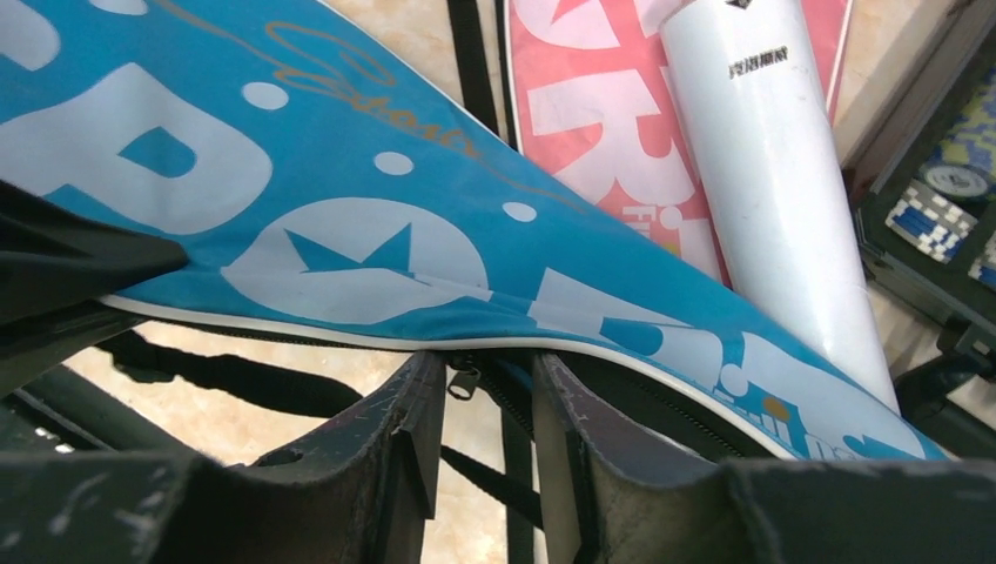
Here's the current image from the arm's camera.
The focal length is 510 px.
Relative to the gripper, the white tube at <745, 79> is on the right.
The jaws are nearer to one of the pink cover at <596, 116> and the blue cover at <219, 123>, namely the blue cover.
